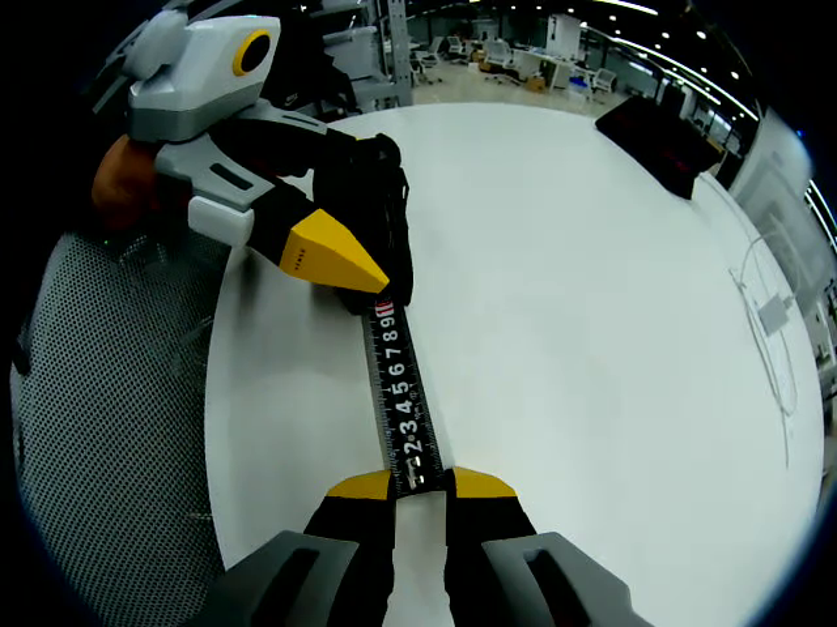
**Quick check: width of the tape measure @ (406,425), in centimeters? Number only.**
2.4

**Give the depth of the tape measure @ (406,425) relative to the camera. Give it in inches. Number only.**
4.5

